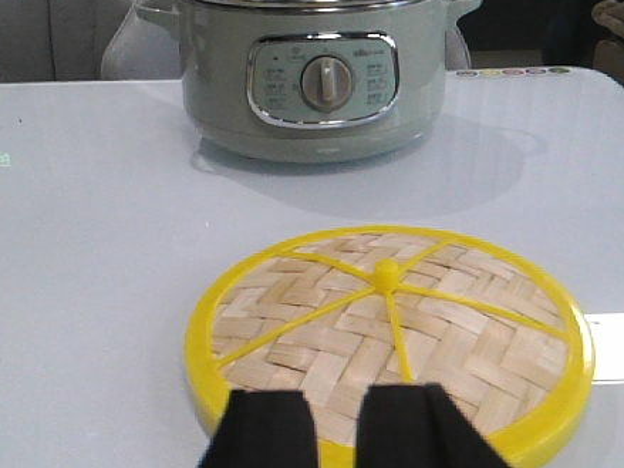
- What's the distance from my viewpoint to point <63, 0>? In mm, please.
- The depth is 1470 millimetres.
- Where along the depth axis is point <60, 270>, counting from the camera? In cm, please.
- Depth: 48.2 centimetres.
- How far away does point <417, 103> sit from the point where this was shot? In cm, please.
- About 60.1 centimetres from the camera.
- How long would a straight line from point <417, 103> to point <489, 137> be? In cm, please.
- That's roughly 11.6 centimetres.
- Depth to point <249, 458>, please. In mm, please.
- It's about 92 millimetres away.
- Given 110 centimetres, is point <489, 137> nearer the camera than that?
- Yes
